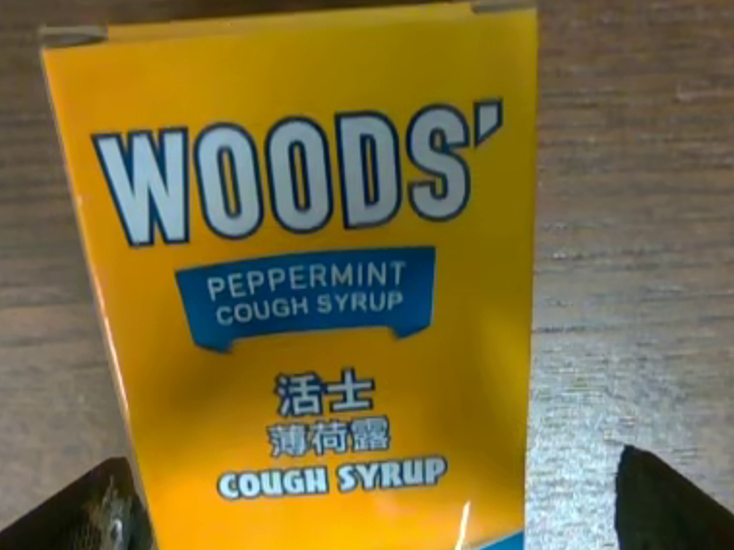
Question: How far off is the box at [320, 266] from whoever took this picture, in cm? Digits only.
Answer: 7.8

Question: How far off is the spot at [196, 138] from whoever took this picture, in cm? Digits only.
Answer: 7.1

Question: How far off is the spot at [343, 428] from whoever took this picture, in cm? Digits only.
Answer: 8.5

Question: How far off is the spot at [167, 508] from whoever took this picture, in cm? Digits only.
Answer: 8.7

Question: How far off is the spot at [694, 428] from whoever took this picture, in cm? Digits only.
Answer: 14.0

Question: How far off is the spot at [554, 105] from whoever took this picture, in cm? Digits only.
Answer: 11.5

